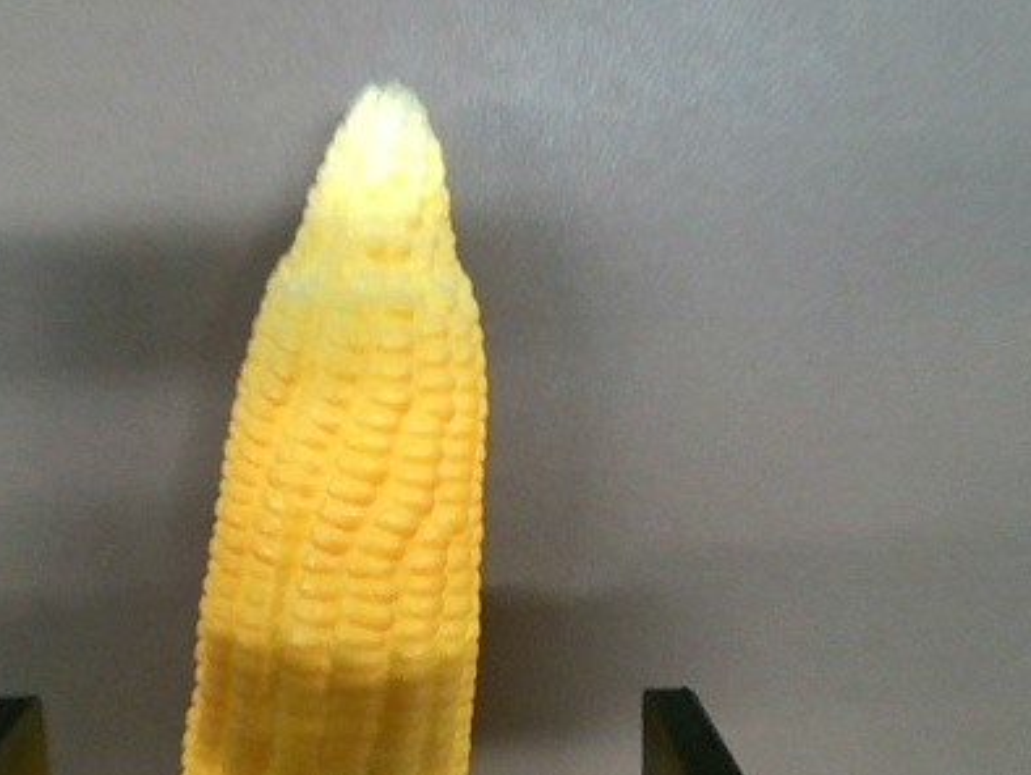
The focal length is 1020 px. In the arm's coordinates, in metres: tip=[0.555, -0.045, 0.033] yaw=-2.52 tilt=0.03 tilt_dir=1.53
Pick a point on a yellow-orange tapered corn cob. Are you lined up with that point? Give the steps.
Yellow-orange tapered corn cob: at (331, 718)
Where the gripper would land: (348, 705)
Error right in the image ≈ -0.002 m
Error up in the image ≈ 0.004 m
Image right, in the arm's axes = (cos(yaw), sin(yaw)) = (cos(-2.52), sin(-2.52)) = (-0.813, -0.582)
Image up, in the arm's axes = (-sin(yaw), cos(yaw)) = (0.582, -0.813)
Move = error right × image right + error up × image up = -0.002 × (-0.813, -0.582) + 0.004 × (0.582, -0.813) = (0.004, -0.002) m
Goal = tip + move = (0.555, -0.045) + (0.004, -0.002) = (0.559, -0.047) m
Distance to move = √(0.004² + (-0.002)²) = 0.004 m
Lined up (within 0.02 m)? 0.004 < 0.02, so yes
